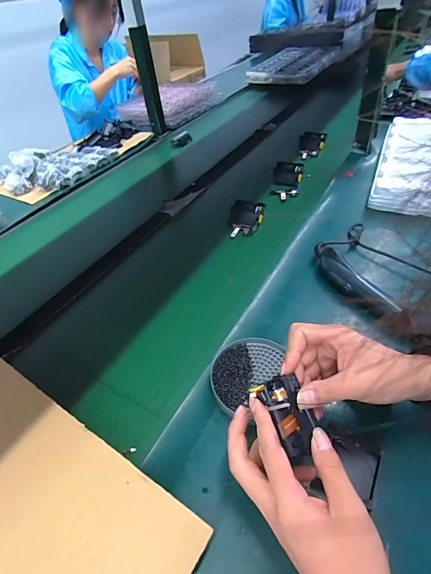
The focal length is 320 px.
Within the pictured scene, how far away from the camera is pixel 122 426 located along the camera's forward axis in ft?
1.360

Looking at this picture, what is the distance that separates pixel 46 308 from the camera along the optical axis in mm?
577

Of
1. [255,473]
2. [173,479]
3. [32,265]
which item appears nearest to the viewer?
[255,473]

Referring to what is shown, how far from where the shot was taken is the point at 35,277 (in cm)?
69.3

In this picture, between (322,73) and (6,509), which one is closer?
(6,509)

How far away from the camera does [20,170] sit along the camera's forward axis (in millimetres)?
947

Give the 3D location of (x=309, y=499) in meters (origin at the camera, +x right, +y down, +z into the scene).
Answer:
(0.073, 0.165, 0.251)

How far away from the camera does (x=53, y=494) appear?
314mm

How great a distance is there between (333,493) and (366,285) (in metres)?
0.325

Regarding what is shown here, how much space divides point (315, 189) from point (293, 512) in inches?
27.41

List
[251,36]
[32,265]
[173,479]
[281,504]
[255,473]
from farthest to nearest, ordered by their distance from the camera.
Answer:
[251,36]
[32,265]
[173,479]
[255,473]
[281,504]

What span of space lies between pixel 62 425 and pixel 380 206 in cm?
68.9

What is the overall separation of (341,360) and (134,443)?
0.876ft

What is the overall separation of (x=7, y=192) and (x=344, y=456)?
3.426 ft

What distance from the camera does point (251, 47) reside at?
2.169m

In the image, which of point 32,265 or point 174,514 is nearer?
point 174,514

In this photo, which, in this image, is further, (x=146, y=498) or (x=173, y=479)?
(x=173, y=479)

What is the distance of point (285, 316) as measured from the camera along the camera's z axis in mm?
512

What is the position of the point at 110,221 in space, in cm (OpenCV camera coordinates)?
(-27.8, -17.5, 85.7)

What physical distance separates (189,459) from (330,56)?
1.688 m

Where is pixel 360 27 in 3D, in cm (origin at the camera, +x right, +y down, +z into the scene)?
(92.3, -165.0, 205.3)

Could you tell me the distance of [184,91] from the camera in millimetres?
1370

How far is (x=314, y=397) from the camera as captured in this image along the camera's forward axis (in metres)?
0.293
